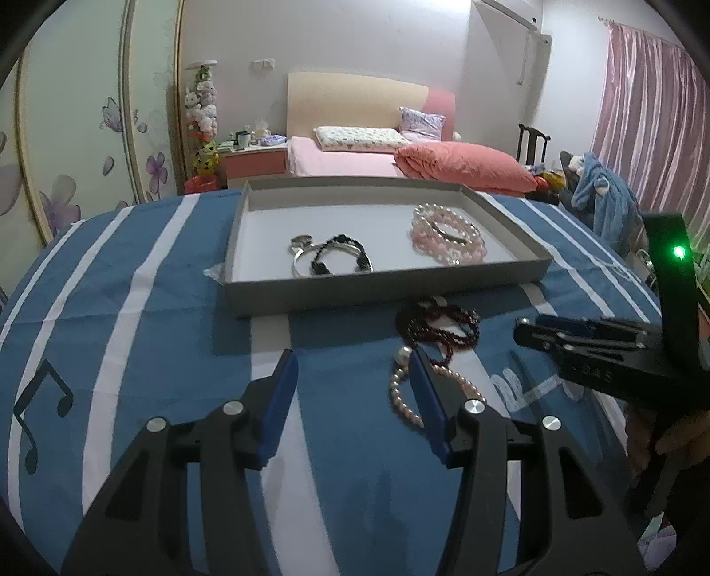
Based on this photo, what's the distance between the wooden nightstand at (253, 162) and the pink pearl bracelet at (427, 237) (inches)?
approx. 71.0 inches
